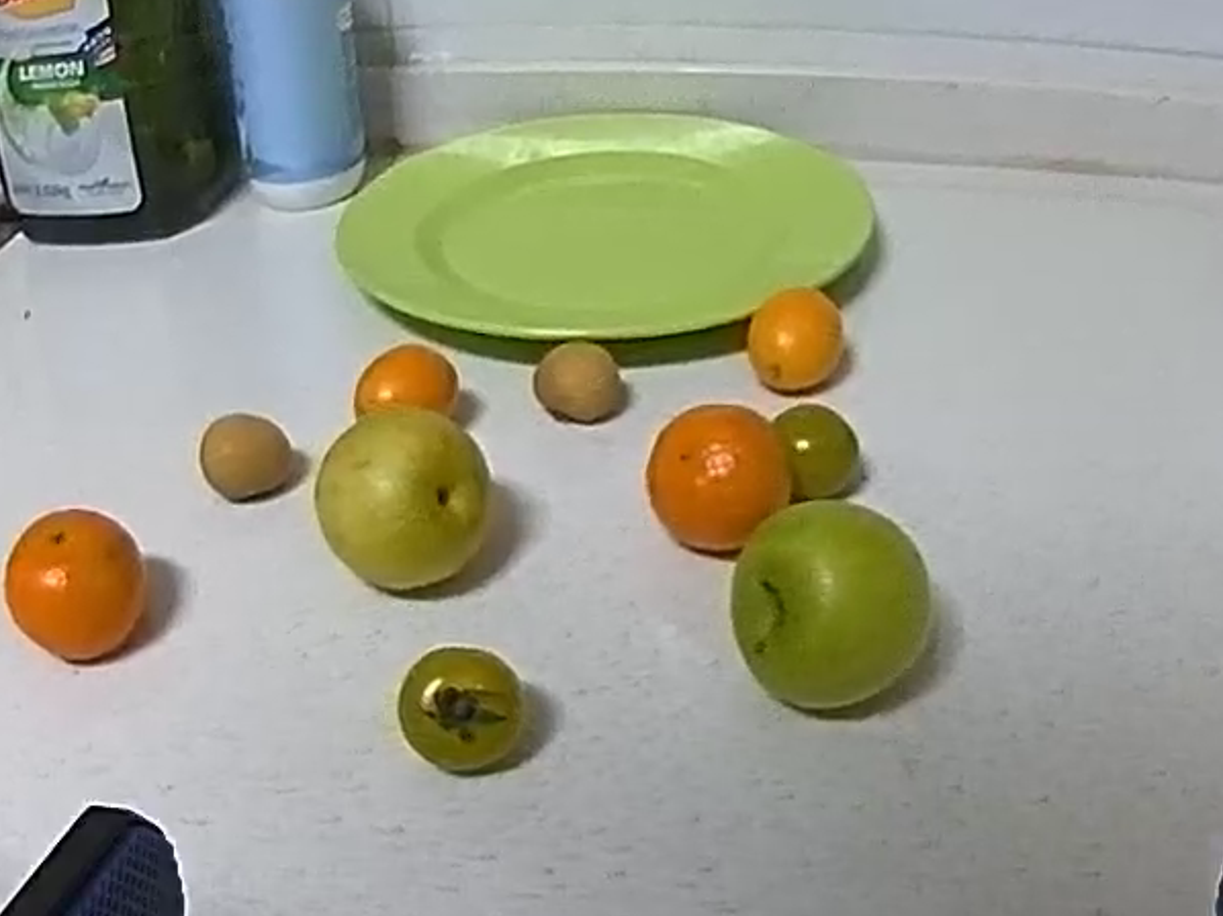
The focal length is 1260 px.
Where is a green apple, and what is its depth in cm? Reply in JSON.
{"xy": [825, 587], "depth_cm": 28.6}
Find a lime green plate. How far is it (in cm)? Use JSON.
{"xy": [608, 227], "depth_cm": 53.6}
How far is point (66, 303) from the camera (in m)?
0.50
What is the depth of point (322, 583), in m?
0.35
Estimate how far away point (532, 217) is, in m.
0.55
